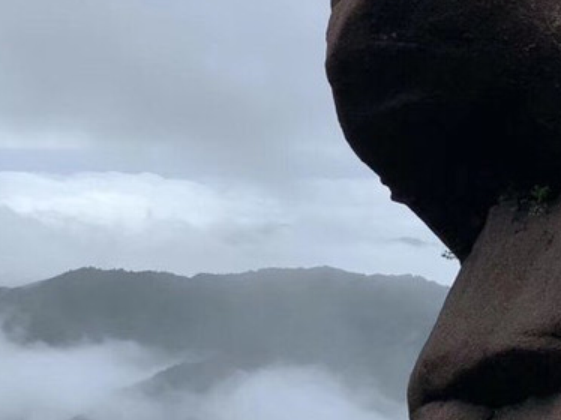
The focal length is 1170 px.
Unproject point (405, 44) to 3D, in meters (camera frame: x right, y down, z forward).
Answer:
(1.38, -1.84, 12.95)

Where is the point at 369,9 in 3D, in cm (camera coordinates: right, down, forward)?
(98, -221, 1290)

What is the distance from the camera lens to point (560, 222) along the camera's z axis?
12098mm

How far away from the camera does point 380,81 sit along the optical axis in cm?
1380

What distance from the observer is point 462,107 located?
44.1ft

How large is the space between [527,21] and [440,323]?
392 centimetres

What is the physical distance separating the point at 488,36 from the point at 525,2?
58 centimetres

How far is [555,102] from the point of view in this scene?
11989mm

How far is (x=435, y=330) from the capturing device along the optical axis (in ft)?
45.5

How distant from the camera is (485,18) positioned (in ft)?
39.7

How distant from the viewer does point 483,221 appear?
1477 cm

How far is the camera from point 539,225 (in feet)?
42.2

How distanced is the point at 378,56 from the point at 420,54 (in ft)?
1.89

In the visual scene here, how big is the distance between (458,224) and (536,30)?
403 centimetres

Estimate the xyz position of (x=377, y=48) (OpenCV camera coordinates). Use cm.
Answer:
(109, -183, 1322)

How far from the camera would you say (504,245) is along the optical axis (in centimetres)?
1338
